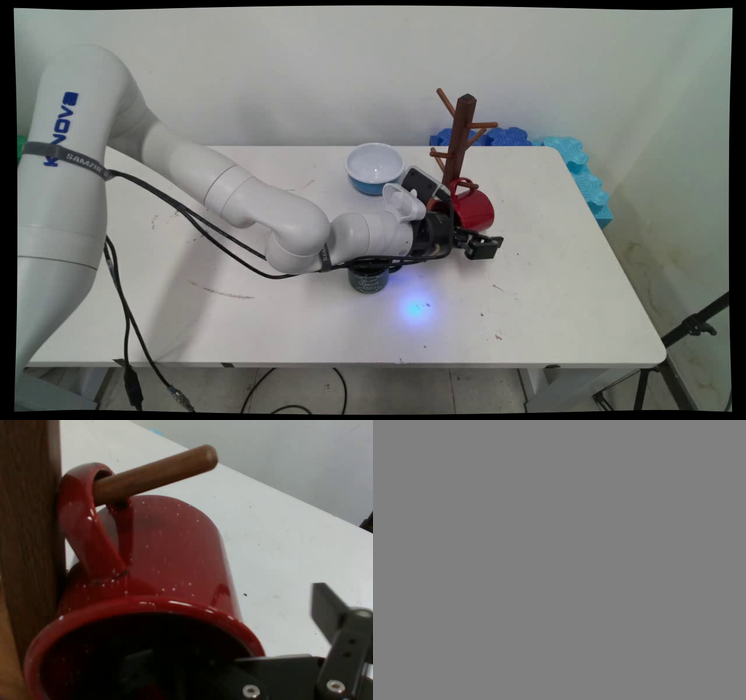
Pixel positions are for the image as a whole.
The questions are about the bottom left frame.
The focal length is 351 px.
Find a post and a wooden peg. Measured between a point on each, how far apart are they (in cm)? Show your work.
Post: at (27, 525), depth ≈ 13.0 cm
Wooden peg: at (151, 472), depth ≈ 12.9 cm
Offset across the image ≈ 4.9 cm
Depth offset = 13.0 - 12.9 = 0.1 cm
Straight-line distance = sqrt(offset across the image^2 + depth offset^2) = sqrt(4.9^2 + 0.1^2) = 4.9 cm
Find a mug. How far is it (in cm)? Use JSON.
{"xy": [169, 560], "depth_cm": 14.3}
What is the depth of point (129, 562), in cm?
13.8
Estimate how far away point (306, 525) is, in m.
0.423
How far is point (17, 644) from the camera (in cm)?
18.0
